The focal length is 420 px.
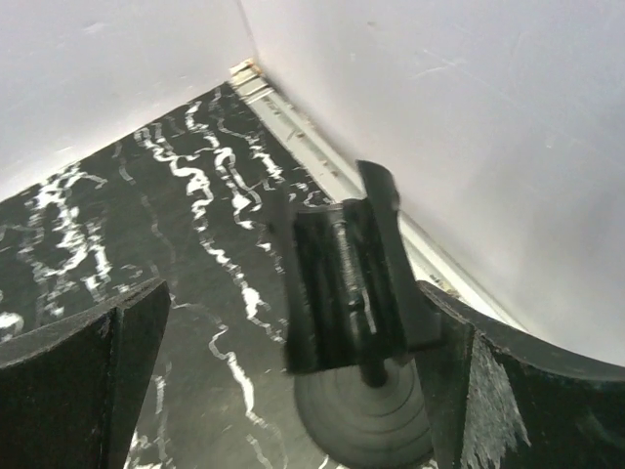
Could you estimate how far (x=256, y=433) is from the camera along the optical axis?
0.29 meters

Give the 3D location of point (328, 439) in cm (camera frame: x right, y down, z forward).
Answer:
(1.1, 13.5, 27.6)

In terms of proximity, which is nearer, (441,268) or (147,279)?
(441,268)

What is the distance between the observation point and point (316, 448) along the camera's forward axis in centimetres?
27.4

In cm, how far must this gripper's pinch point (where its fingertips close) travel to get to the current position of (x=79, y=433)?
7.6

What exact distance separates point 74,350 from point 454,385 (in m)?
0.09

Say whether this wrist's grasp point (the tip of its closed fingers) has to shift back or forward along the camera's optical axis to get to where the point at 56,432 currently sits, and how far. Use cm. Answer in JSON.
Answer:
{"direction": "back", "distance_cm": 6.7}

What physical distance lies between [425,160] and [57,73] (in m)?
0.40

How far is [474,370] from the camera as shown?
3.60 inches

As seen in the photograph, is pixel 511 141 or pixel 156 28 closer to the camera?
pixel 511 141

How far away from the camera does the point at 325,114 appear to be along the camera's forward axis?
44.6 centimetres

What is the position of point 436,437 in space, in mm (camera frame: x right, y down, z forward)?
(35, 57, 118)

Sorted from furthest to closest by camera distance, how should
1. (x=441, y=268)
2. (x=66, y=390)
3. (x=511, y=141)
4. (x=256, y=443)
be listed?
(x=441, y=268) → (x=256, y=443) → (x=511, y=141) → (x=66, y=390)

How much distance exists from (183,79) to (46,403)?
1.679 ft

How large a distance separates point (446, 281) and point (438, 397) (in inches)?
8.88

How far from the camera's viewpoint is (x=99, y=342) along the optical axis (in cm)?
9.8

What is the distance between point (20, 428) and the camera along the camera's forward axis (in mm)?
71

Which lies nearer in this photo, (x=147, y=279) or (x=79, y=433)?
(x=79, y=433)

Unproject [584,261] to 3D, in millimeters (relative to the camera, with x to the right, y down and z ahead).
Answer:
(147, 15, 228)

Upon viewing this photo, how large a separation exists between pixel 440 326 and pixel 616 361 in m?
0.20

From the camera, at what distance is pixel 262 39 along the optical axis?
499 mm

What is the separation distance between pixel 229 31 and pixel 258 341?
0.39m

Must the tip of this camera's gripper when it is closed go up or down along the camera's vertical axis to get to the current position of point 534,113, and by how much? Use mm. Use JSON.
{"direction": "up", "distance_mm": 77}

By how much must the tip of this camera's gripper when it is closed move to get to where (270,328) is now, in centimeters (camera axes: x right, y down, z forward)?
(-2.3, 5.4, 18.1)

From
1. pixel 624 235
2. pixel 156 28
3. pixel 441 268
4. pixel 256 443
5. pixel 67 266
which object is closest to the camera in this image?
pixel 624 235

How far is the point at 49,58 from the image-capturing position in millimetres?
442

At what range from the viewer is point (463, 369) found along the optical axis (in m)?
0.10
